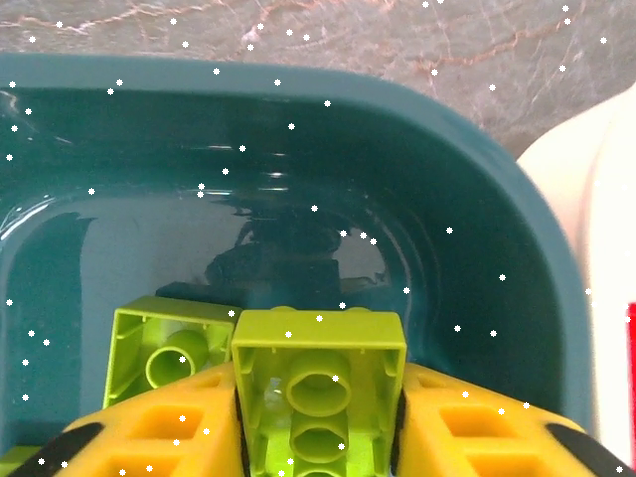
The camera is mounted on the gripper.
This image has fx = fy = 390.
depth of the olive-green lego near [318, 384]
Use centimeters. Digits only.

8

